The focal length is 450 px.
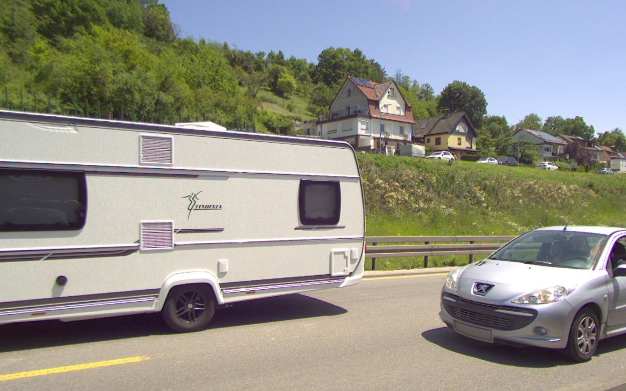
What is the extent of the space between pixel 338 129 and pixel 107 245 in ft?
209

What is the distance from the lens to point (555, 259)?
5980 millimetres

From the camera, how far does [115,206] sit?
525 centimetres

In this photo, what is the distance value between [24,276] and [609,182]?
75.5 meters

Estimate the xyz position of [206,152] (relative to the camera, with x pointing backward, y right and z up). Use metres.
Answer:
(-5.77, -1.36, 0.52)

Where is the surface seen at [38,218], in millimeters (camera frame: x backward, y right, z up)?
(-4773, -2958, -233)

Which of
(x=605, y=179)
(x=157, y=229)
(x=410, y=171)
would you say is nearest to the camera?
(x=157, y=229)

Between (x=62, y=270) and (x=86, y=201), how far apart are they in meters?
0.77

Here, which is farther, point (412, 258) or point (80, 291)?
point (412, 258)

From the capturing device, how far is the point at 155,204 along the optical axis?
550 cm

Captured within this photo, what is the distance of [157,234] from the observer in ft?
17.7

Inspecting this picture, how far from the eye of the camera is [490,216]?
99.1 feet

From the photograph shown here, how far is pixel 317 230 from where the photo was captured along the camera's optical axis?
21.7 ft

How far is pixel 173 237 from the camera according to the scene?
553cm

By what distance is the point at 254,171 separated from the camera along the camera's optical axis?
6.10 meters

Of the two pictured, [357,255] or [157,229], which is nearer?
[157,229]

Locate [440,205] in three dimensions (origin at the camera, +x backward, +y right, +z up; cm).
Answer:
(-2986, 838, -65)

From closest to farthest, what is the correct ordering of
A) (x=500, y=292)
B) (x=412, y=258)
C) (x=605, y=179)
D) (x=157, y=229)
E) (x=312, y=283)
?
(x=157, y=229)
(x=500, y=292)
(x=312, y=283)
(x=412, y=258)
(x=605, y=179)

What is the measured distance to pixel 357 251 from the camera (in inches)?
277

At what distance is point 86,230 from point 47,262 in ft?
1.62

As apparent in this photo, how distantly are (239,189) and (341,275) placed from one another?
6.80 feet

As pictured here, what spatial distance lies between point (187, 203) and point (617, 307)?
5.28 metres
